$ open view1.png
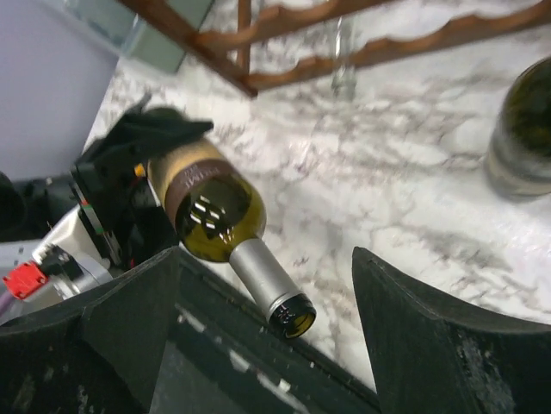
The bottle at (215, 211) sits 10.9 cm from the gripper's fingertips.
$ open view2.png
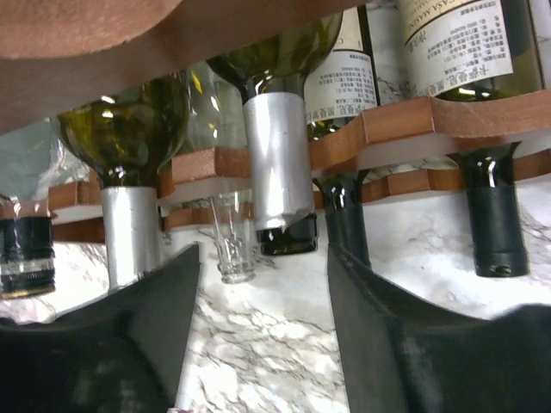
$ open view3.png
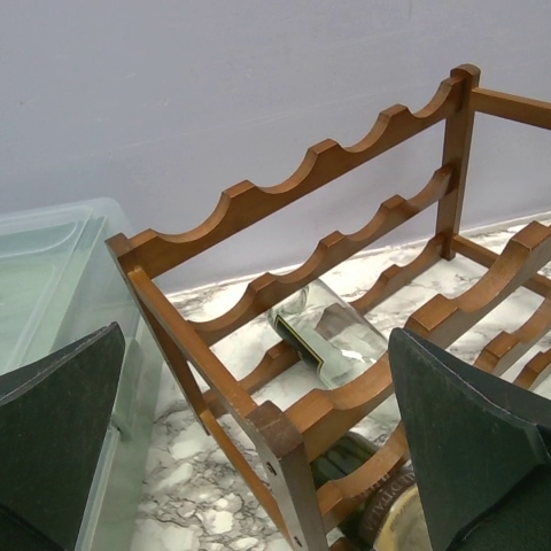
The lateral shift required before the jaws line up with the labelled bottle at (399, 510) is 9.4 cm to the right.
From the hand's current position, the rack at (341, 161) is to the right.
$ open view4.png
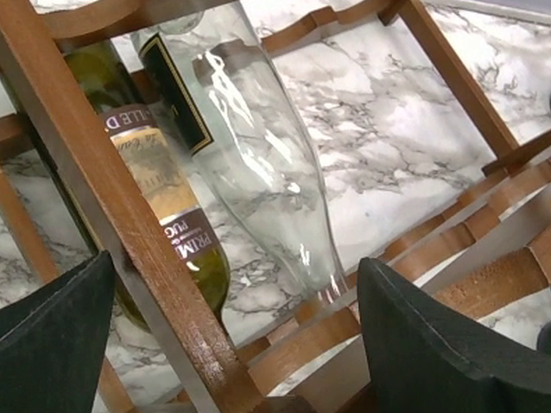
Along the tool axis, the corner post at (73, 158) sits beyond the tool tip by 2.0 cm.
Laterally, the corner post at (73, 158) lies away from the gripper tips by 4.2 cm to the left.
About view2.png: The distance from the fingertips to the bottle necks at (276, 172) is 3.6 cm.
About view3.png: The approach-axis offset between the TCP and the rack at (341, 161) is 29.1 cm.
